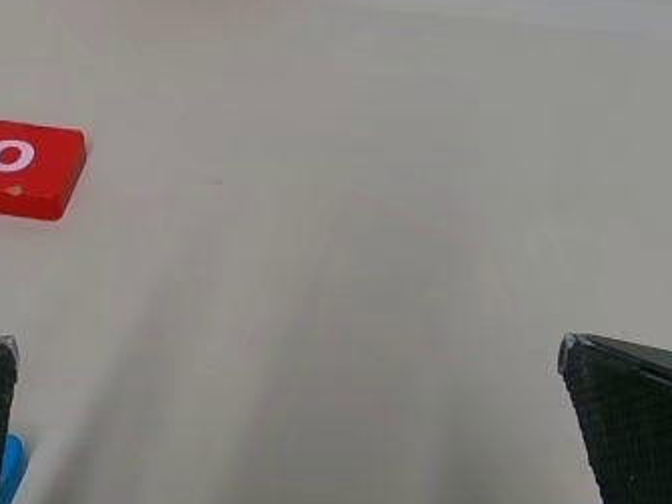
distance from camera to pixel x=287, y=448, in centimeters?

16.2

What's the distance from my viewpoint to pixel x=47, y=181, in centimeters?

20.4

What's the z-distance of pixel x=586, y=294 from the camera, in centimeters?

20.6

